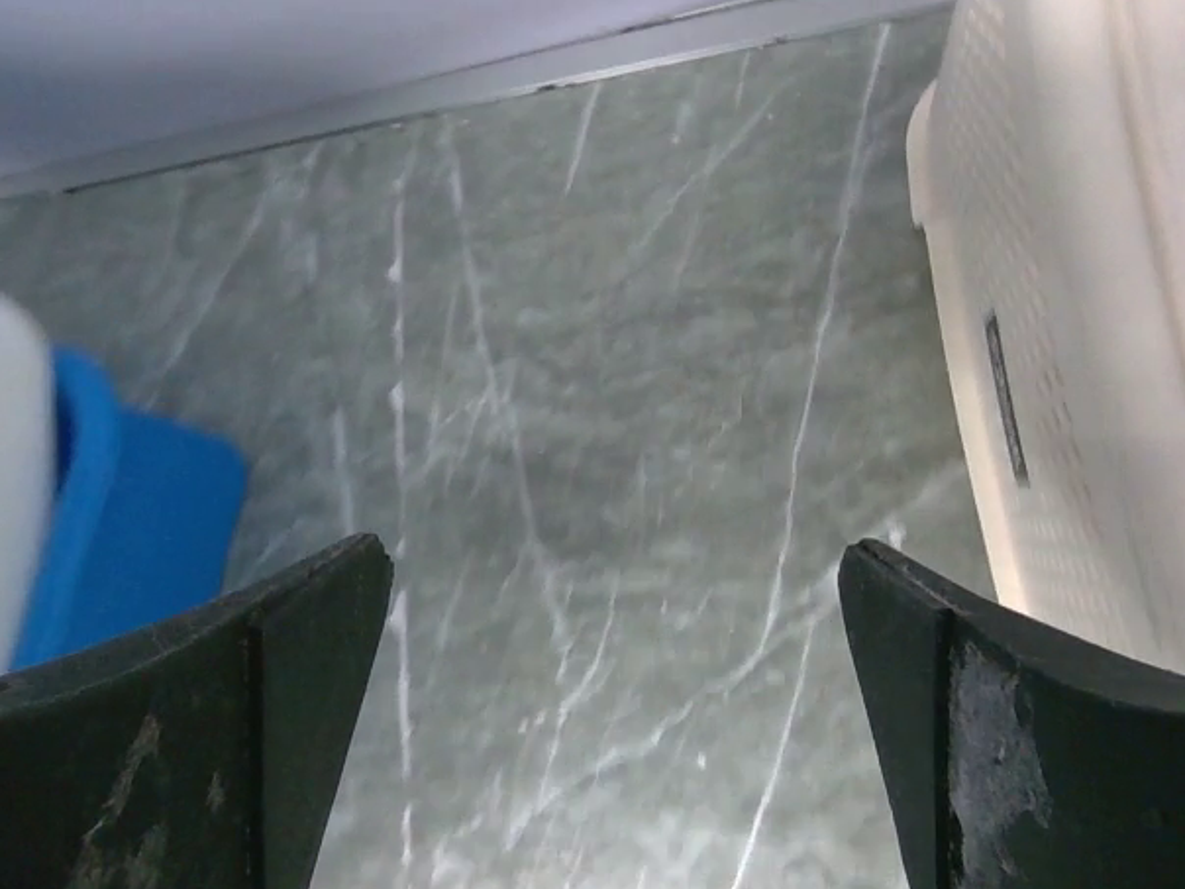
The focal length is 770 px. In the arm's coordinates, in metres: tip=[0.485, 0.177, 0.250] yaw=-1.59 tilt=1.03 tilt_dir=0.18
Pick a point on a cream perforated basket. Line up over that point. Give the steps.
Cream perforated basket: at (1083, 132)
Spot straight below the gripper: (784, 550)
Offset right in the picture ~ 0.091 m
Offset up in the picture ~ 0.091 m
Picture right, in the arm's axes = (cos(yaw), sin(yaw)) = (cos(-1.59), sin(-1.59)) = (-0.019, -1.000)
Picture up, in the arm's axes = (-sin(yaw), cos(yaw)) = (1.000, -0.019)
Move = offset right * picture right + offset up * picture up = 0.091 * (-0.019, -1.000) + 0.091 * (1.000, -0.019) = (0.089, -0.093) m
Goal = tip + move = (0.485, 0.177) + (0.089, -0.093) = (0.574, 0.084) m
Length of the move = sqrt(0.089**2 + (-0.093)**2) = 0.129 m
Lined up already (within 0.02 m)? 0.129 >= 0.02, so no
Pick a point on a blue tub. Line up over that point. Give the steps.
Blue tub: at (150, 489)
Spot straight below the gripper: (784, 550)
Offset right in the picture ~ -0.295 m
Offset up in the picture ~ 0.026 m
Picture right, in the arm's axes = (cos(yaw), sin(yaw)) = (cos(-1.59), sin(-1.59)) = (-0.019, -1.000)
Picture up, in the arm's axes = (-sin(yaw), cos(yaw)) = (1.000, -0.019)
Move = offset right * picture right + offset up * picture up = -0.295 * (-0.019, -1.000) + 0.026 * (1.000, -0.019) = (0.032, 0.295) m
Goal = tip + move = (0.485, 0.177) + (0.032, 0.295) = (0.517, 0.472) m
Length of the move = sqrt(0.032**2 + 0.295**2) = 0.297 m
Lined up already (within 0.02 m)? 0.297 >= 0.02, so no
